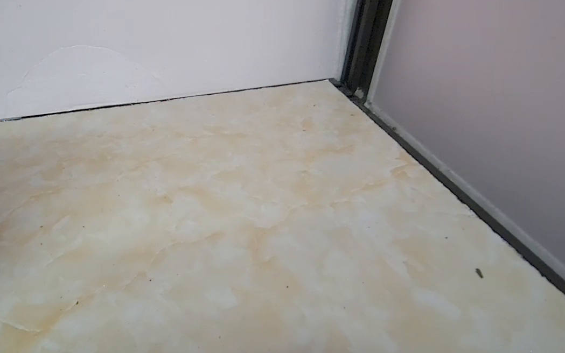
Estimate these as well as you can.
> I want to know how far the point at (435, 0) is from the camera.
42.3 centimetres.
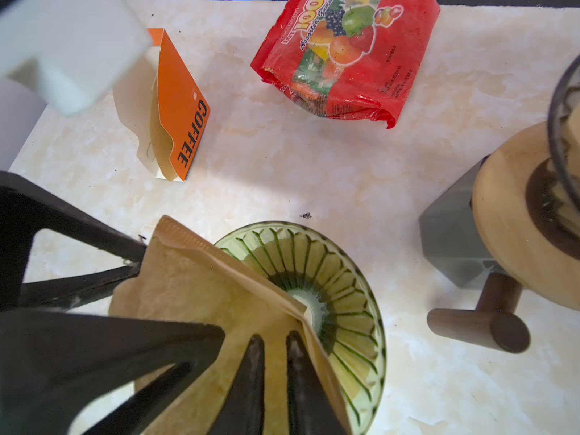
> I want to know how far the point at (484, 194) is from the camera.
14.8 centimetres.
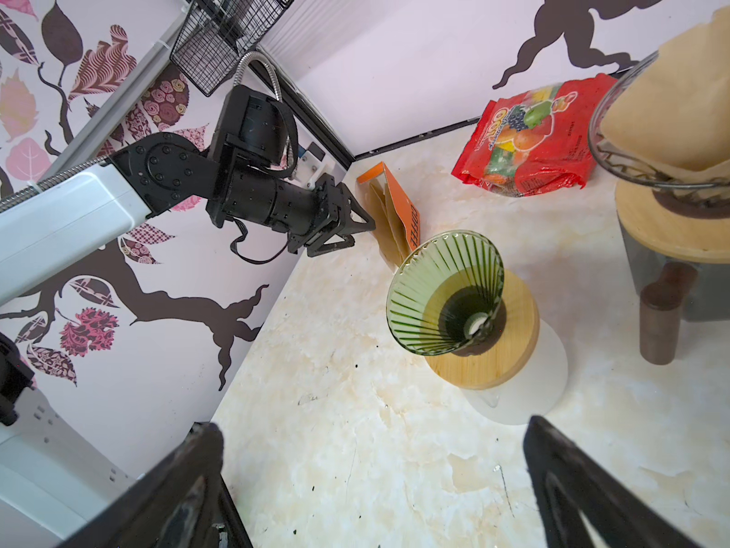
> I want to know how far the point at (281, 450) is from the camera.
48.4 centimetres.
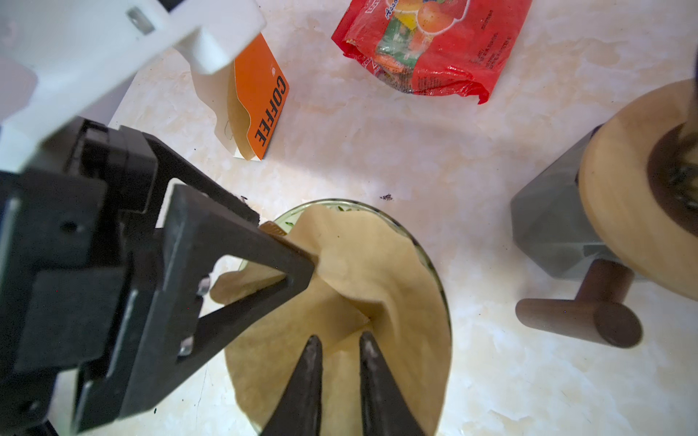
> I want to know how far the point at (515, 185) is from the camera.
22.4 centimetres.
